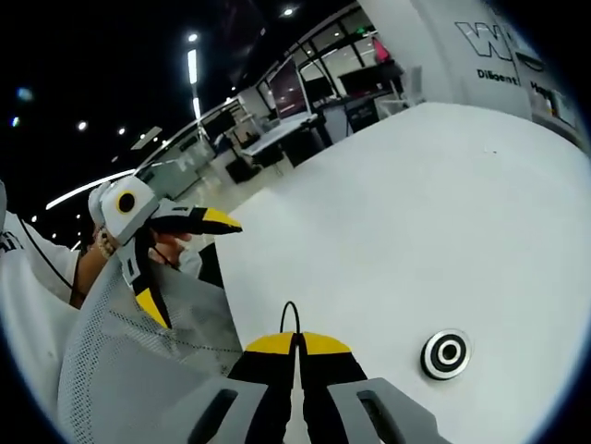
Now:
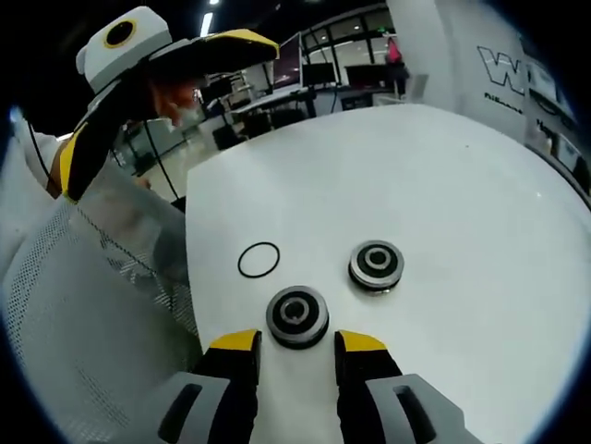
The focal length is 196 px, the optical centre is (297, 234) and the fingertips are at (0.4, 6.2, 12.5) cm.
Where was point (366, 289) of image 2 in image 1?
[438, 379]
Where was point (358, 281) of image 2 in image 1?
[431, 374]
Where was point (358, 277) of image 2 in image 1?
[432, 370]
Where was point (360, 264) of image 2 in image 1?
[433, 360]
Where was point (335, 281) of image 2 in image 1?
[408, 372]
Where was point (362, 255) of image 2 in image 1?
[435, 352]
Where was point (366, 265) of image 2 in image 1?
[439, 361]
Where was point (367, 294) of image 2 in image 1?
[439, 382]
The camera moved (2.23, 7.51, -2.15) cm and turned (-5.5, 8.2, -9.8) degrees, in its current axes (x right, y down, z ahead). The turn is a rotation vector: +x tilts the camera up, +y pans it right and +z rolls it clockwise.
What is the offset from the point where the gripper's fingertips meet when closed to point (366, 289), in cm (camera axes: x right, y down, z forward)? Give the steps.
In image 1: (438, 379)
Lens distortion: too large to triangulate
Depth ≈ 13.3 cm
Right of the camera ≈ 5.0 cm
Down from the camera ≈ 4.0 cm
Offset = (right, down, depth) - fingertips = (5.0, 4.0, 13.3) - (0.4, 6.2, 12.5) = (4.6, -2.2, 0.8) cm
If I closed now, would that point be between the fingertips? no
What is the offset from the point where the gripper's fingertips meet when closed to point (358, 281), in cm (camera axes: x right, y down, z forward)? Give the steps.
In image 1: (431, 374)
Lens distortion: too large to triangulate
Depth ≈ 13.3 cm
Right of the camera ≈ 4.4 cm
Down from the camera ≈ 3.4 cm
Offset = (right, down, depth) - fingertips = (4.4, 3.4, 13.3) - (0.4, 6.2, 12.5) = (4.0, -2.8, 0.8) cm
If I closed now, would that point be between the fingertips? no
